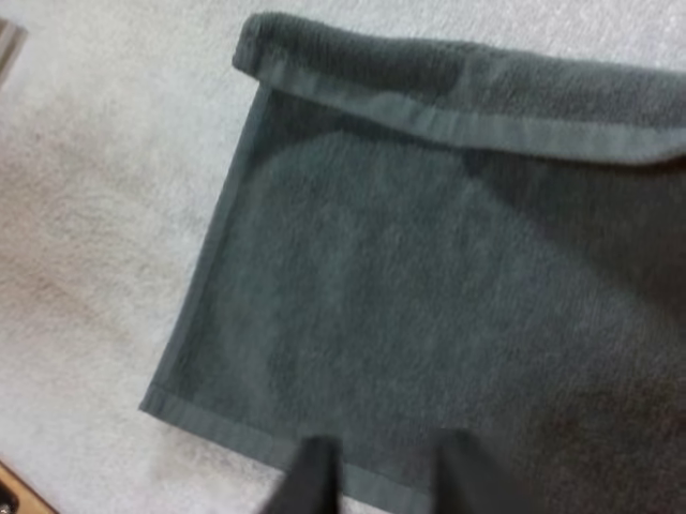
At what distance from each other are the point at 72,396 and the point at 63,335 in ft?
0.13

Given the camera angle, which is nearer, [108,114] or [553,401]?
[553,401]

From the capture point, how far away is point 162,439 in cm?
36.8

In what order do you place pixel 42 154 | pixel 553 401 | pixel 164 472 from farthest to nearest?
pixel 42 154, pixel 164 472, pixel 553 401

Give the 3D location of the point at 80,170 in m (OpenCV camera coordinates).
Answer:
(-0.178, -0.064, 0.435)

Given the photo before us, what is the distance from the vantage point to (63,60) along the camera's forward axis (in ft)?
1.52

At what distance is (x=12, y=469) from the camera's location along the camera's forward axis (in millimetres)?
407

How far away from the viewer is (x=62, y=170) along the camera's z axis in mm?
442

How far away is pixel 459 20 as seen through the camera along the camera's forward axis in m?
0.36

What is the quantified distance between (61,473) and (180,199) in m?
0.18

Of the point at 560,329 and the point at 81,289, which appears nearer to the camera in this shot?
the point at 560,329

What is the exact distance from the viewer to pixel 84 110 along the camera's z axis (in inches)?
17.54

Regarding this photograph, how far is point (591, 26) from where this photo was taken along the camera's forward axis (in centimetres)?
32.6

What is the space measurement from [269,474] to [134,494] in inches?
3.29

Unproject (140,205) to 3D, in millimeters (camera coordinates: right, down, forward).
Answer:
(-131, -39, 409)

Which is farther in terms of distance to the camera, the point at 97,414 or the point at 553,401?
the point at 97,414

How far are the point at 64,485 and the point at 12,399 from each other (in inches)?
3.04

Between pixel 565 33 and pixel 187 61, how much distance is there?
0.23 meters

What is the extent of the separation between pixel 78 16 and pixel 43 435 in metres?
0.30

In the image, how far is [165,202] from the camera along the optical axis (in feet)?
1.32

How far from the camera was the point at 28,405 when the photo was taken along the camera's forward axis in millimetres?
418

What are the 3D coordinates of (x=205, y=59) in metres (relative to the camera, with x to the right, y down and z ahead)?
(-0.092, -0.131, 0.414)

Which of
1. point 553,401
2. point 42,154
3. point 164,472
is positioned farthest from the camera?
point 42,154
